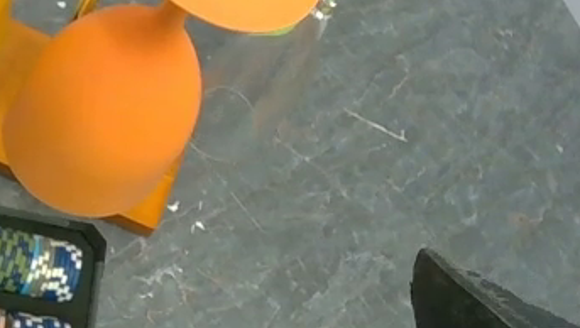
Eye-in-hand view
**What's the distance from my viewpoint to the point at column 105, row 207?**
approx. 33.6 centimetres

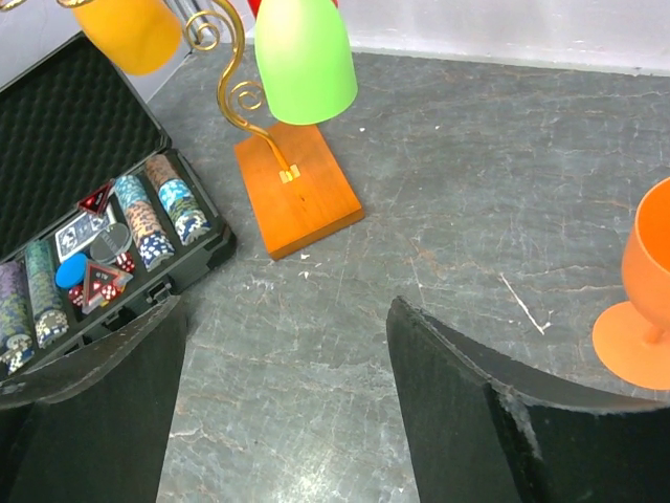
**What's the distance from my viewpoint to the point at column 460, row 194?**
approx. 51.4 centimetres

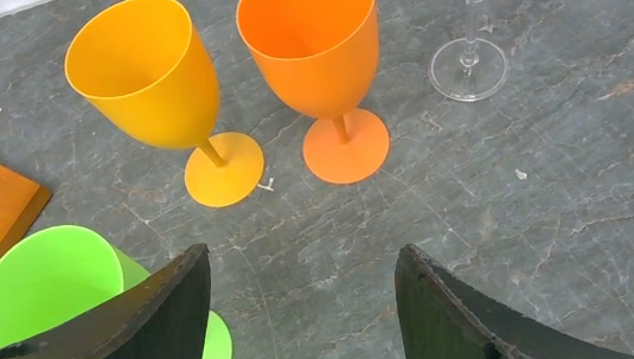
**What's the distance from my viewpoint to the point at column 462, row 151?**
approx. 41.9 centimetres

